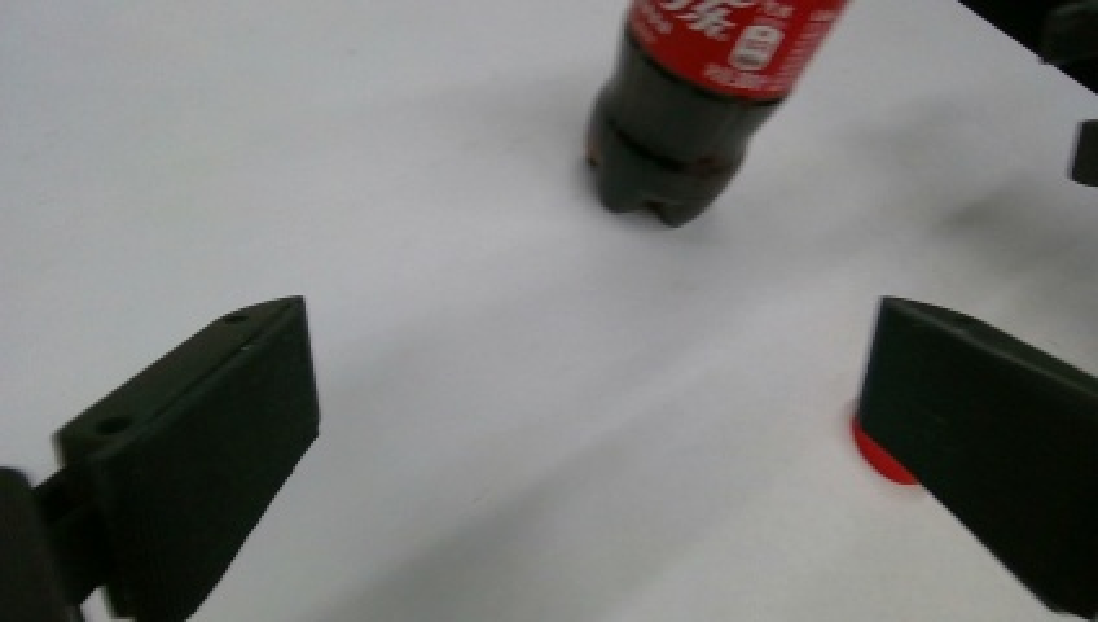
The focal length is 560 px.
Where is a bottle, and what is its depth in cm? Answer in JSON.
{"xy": [716, 55], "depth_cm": 16.9}
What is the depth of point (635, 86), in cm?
18.9
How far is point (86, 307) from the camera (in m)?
0.159
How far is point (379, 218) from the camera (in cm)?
19.9
